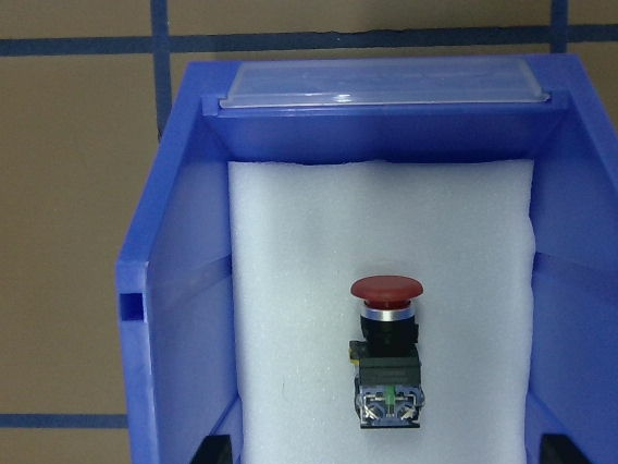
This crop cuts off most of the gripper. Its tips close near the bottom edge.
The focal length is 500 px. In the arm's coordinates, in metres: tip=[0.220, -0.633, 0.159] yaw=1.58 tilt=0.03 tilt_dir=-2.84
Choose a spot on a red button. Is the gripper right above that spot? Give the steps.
Red button: pixel (385, 293)
Spot straight below the gripper: (378, 356)
Error right in the picture ≈ 0.004 m
Error up in the picture ≈ 0.034 m
Picture right, in the arm's axes = (cos(yaw), sin(yaw)) = (cos(1.58), sin(1.58)) = (-0.009, 1.000)
Picture up, in the arm's axes = (-sin(yaw), cos(yaw)) = (-1.000, -0.009)
Move = error right × picture right + error up × picture up = 0.004 × (-0.009, 1.000) + 0.034 × (-1.000, -0.009) = (-0.034, 0.004) m
Target = tip + move = (0.220, -0.633) + (-0.034, 0.004) = (0.186, -0.629) m
Length of the move = √((-0.034)² + 0.004²) = 0.034 m
Lined up (within 0.02 m)? 0.034 ≥ 0.02, so no
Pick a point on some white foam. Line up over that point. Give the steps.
White foam: pixel (318, 228)
Spot straight below the gripper: (378, 356)
Error right in the picture ≈ -0.031 m
Error up in the picture ≈ 0.067 m
Picture right, in the arm's axes = (cos(yaw), sin(yaw)) = (cos(1.58), sin(1.58)) = (-0.009, 1.000)
Picture up, in the arm's axes = (-sin(yaw), cos(yaw)) = (-1.000, -0.009)
Move = error right × picture right + error up × picture up = -0.031 × (-0.009, 1.000) + 0.067 × (-1.000, -0.009) = (-0.067, -0.032) m
Target = tip + move = (0.220, -0.633) + (-0.067, -0.032) = (0.153, -0.665) m
Length of the move = √((-0.067)² + (-0.032)²) = 0.074 m
Lined up before the move (within 0.02 m)? 0.074 ≥ 0.02, so no
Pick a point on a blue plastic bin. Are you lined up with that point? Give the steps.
Blue plastic bin: pixel (605, 278)
Spot straight below the gripper: (378, 356)
Error right in the picture ≈ 0.091 m
Error up in the picture ≈ 0.045 m
Picture right, in the arm's axes = (cos(yaw), sin(yaw)) = (cos(1.58), sin(1.58)) = (-0.009, 1.000)
Picture up, in the arm's axes = (-sin(yaw), cos(yaw)) = (-1.000, -0.009)
Move = error right × picture right + error up × picture up = 0.091 × (-0.009, 1.000) + 0.045 × (-1.000, -0.009) = (-0.046, 0.091) m
Target = tip + move = (0.220, -0.633) + (-0.046, 0.091) = (0.174, -0.542) m
Length of the move = √((-0.046)² + 0.091²) = 0.102 m
Lined up (within 0.02 m)? 0.102 ≥ 0.02, so no
